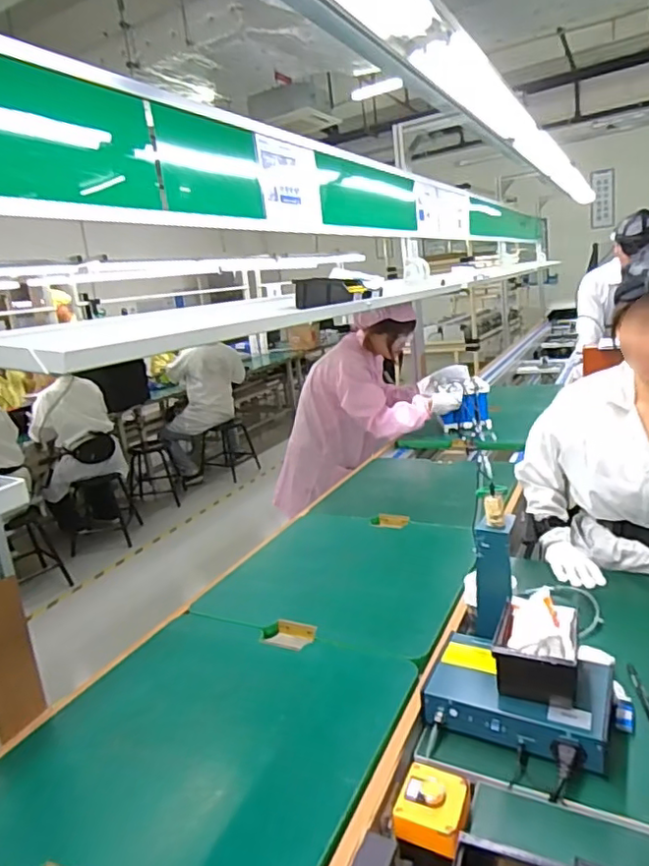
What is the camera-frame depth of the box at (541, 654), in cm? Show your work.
Edge pixels: (538, 588), (538, 703)
True span across the line of sight ≈ 16.1 cm
Span in the image = 703 - 588 = 115 px
Focal length ≈ 580 px
Depth = focal length · true span / span in the image = 580 · 16.1 / 115 = 81.2 cm
